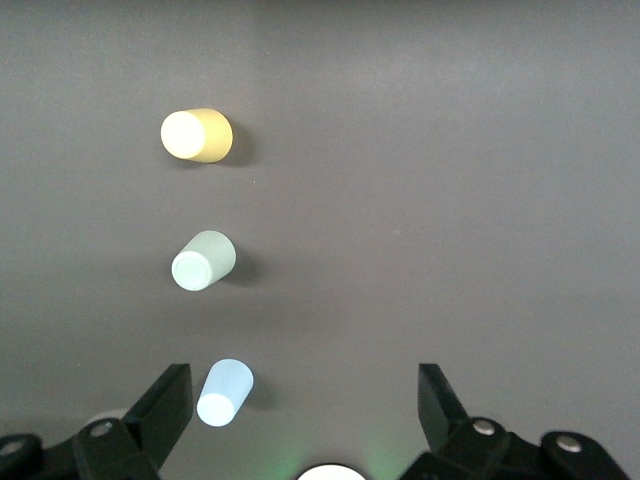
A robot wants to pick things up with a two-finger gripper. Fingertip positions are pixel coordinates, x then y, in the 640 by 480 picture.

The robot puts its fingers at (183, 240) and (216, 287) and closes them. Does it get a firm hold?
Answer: Yes

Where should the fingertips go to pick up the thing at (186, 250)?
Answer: [[181, 241], [222, 284]]

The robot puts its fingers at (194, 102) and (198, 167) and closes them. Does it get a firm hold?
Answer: Yes

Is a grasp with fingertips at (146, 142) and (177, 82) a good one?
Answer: No

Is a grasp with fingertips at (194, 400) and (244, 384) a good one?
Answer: Yes

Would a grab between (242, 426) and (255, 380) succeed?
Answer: No

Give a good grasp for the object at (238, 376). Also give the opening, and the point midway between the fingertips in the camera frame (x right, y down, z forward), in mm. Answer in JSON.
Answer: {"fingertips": [[197, 386], [247, 407]], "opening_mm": 83, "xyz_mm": [-154, 239, 593]}

